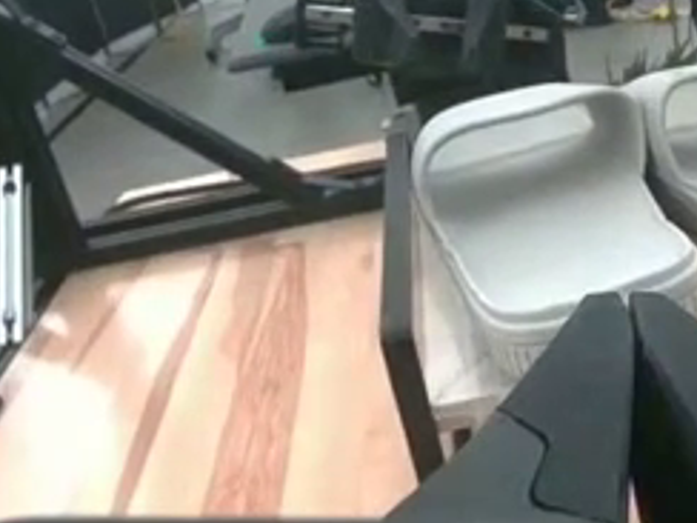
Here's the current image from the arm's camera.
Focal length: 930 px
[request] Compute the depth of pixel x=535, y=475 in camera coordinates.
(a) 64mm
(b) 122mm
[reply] a
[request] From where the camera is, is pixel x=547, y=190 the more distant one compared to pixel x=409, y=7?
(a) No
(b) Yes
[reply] a
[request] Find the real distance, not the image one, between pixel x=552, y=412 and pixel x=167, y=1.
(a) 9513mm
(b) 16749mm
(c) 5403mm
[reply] c
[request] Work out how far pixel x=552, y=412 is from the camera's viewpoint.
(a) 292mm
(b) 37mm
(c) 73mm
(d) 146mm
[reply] c
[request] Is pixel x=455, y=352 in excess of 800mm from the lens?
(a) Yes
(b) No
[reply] b
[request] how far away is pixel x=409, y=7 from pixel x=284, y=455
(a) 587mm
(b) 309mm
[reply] b
